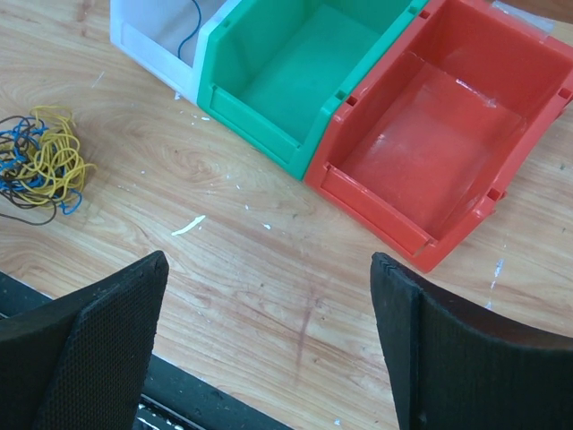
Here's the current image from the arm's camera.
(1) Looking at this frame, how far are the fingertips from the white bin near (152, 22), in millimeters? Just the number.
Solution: 345
